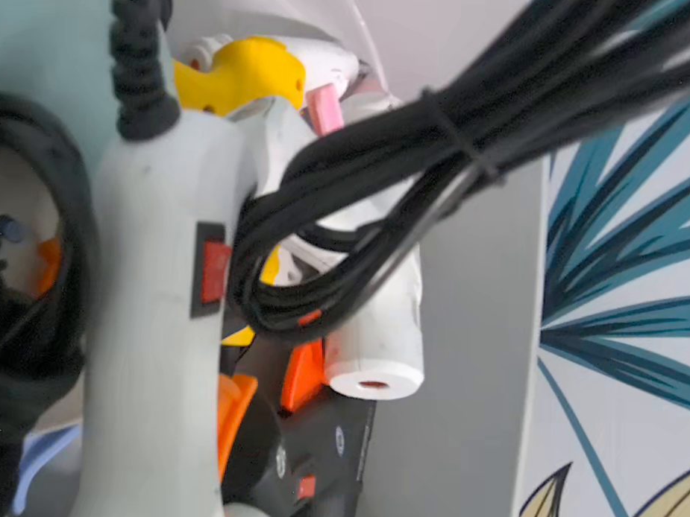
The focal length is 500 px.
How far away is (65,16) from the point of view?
0.106m

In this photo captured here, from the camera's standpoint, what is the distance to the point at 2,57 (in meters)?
0.092

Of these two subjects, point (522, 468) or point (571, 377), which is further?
point (571, 377)

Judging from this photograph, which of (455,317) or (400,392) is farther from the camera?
(455,317)

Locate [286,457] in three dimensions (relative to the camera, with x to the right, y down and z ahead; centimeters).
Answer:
(-1.9, 5.8, 15.7)

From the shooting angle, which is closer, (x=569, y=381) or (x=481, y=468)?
(x=481, y=468)

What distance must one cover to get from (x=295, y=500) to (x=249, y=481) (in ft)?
0.104

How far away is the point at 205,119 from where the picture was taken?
0.081 metres

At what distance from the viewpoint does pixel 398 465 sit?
0.940 ft

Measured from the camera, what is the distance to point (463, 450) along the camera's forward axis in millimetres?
279

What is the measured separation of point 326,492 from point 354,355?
66mm

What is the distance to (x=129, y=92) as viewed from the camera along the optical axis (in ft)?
0.240

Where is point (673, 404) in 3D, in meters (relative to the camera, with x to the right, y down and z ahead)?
(0.178, 0.081, 0.360)

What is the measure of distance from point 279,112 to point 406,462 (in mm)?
202

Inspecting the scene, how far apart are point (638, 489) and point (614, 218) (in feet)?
0.507

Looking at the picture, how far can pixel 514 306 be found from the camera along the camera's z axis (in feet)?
0.955

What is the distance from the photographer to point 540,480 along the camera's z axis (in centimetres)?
39.9

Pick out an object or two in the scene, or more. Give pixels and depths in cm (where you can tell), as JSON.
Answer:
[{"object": "black glue gun", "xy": [327, 462]}, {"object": "black cord", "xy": [140, 45]}, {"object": "yellow trigger", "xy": [246, 75], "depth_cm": 18.3}, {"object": "storage box", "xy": [475, 410], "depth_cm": 28.3}, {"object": "hot melt glue gun", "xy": [157, 331]}]
